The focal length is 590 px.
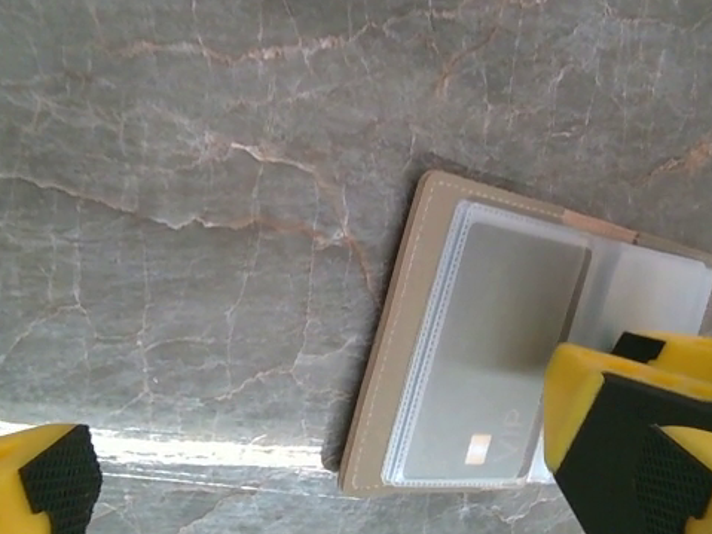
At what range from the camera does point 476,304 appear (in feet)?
0.62

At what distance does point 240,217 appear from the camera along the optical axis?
15.6cm

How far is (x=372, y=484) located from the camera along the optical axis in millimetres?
190

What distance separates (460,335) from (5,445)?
134 mm

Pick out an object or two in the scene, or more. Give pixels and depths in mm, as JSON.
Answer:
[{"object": "holder", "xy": [403, 354], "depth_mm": 183}, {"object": "pale grey credit card", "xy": [492, 341], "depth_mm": 194}]

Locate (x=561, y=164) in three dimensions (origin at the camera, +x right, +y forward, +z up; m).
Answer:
(0.071, 0.199, 0.035)

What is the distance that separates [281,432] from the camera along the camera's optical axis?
178 millimetres

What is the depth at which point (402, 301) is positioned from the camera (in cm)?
18.1

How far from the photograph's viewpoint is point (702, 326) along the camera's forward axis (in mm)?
257

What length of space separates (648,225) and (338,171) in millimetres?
134

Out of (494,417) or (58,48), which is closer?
(58,48)

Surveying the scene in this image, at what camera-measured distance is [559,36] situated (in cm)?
18.6

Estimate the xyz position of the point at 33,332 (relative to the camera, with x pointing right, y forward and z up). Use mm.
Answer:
(-78, 142, -16)

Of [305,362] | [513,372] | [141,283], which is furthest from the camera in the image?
[513,372]

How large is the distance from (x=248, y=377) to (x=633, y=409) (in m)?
0.10

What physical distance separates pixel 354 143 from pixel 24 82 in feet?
0.27

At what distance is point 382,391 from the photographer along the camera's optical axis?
0.18 meters

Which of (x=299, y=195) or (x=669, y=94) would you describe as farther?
(x=669, y=94)
